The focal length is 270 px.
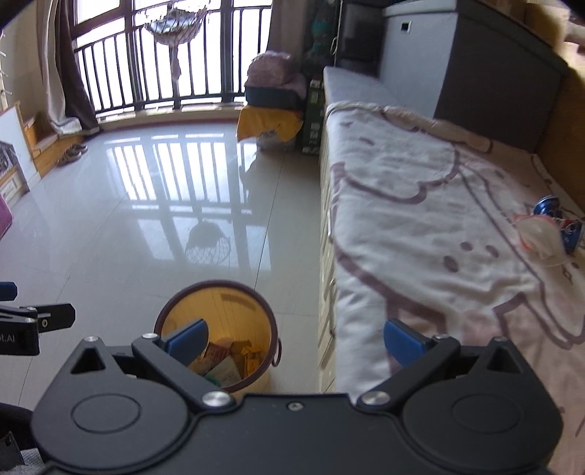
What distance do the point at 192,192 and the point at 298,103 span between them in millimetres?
719

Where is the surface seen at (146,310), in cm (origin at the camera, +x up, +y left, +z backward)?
(-18.6, 50.4, -78.6)

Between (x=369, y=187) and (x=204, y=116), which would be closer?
(x=369, y=187)

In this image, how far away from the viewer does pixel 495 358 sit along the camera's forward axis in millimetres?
70

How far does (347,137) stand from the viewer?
418mm

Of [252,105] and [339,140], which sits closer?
[339,140]

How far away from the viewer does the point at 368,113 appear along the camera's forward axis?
0.49 m

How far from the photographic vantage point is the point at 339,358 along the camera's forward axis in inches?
7.66

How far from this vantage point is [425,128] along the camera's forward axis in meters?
0.50

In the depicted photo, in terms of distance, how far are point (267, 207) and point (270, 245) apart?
0.23m

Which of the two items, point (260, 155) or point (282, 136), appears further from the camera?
point (260, 155)

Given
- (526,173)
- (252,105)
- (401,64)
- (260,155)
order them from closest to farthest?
(526,173) → (401,64) → (252,105) → (260,155)

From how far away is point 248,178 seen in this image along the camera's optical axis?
1.33m

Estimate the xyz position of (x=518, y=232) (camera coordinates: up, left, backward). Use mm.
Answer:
(31, -319, -300)

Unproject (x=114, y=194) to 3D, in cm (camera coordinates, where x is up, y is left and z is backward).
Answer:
(31.9, 99.5, -120.0)

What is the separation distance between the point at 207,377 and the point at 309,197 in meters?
0.89

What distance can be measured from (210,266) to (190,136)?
122.6cm

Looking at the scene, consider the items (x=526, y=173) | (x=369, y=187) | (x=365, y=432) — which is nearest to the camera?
(x=365, y=432)

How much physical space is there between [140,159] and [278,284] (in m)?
1.31

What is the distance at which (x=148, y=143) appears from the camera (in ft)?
5.29

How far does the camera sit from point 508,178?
417 millimetres

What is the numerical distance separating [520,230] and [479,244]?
0.328ft

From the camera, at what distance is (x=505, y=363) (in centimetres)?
6.6
